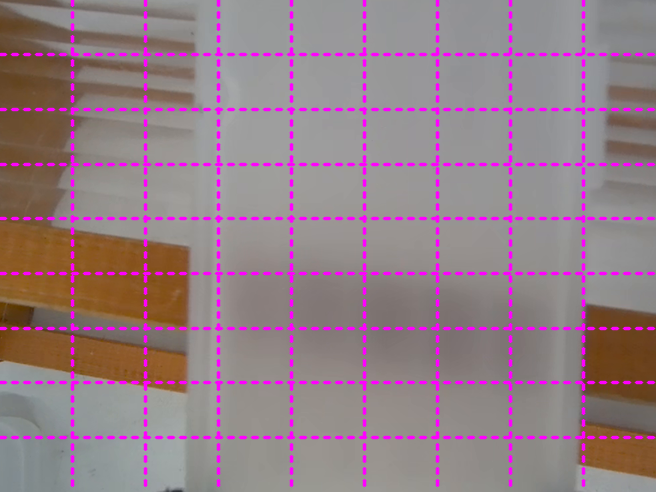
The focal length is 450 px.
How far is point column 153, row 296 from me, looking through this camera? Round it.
4 inches, roughly.
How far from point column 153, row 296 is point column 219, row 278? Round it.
~1 inch
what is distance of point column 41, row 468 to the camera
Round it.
Looks like 11 inches.
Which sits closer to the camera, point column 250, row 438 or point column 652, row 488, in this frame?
Point column 250, row 438 is nearer the lens.
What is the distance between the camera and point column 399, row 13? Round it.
Approximately 3 inches.
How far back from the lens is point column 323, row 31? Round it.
I'd estimate 4 inches.
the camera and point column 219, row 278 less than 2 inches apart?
No.
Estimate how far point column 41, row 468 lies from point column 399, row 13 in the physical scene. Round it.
Roughly 12 inches.
